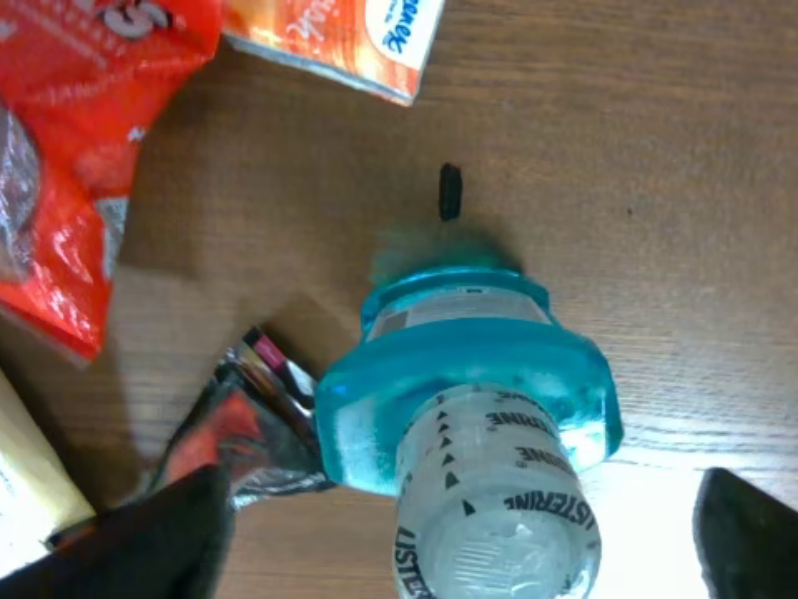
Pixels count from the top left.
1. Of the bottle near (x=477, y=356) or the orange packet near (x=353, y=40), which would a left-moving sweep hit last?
The orange packet
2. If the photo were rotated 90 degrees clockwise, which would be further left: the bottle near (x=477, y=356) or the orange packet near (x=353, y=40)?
The bottle
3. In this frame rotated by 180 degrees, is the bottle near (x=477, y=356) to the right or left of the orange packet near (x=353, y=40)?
Left
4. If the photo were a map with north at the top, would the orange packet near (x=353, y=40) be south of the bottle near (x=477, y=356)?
No
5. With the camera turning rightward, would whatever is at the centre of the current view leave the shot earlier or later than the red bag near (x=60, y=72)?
Later
